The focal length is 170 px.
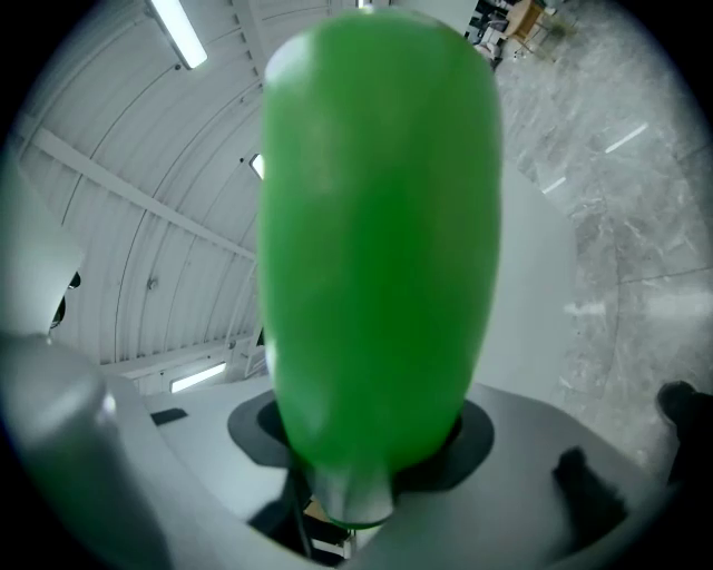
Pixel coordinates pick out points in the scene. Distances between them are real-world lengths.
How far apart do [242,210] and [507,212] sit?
305.6 cm

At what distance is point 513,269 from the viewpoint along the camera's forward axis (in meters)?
0.40

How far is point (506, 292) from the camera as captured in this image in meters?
0.40

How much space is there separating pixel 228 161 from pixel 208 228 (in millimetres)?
909

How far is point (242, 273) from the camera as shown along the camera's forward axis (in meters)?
2.79

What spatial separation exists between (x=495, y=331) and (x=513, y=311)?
93mm

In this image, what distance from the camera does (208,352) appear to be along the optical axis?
7.033 feet

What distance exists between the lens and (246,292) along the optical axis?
324.8cm

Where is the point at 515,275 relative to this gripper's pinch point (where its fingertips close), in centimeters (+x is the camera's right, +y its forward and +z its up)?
(48.1, 29.5, 7.8)

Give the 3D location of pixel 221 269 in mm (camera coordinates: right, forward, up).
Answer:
(-2183, 2234, 221)

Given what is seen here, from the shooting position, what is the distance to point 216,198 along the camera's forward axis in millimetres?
1657

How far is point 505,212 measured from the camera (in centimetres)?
42.2

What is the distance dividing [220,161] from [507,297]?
280.3 centimetres

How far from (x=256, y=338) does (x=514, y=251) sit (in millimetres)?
4762

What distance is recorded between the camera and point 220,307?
8.046 ft

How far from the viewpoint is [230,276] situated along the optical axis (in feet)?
8.16

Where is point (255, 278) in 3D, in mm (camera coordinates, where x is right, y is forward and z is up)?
(-2303, 3422, 111)

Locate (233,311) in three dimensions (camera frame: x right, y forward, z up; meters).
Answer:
(-2.474, 2.857, -0.540)

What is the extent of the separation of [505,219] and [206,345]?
12.301ft
